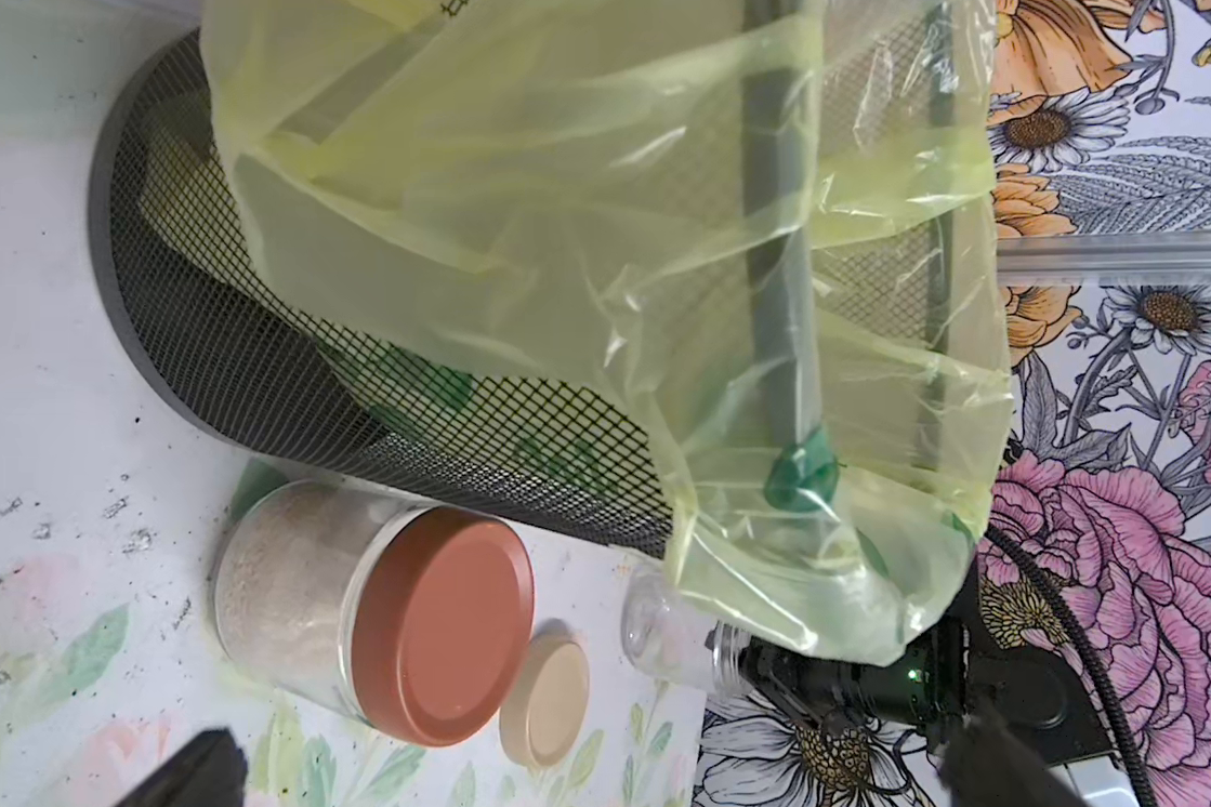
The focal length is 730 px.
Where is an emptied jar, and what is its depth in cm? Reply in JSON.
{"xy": [372, 595], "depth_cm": 26.3}
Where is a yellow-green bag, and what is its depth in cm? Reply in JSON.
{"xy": [640, 181], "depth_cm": 11.6}
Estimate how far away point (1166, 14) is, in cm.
53.7
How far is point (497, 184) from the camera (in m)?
0.119
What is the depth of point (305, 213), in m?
0.126
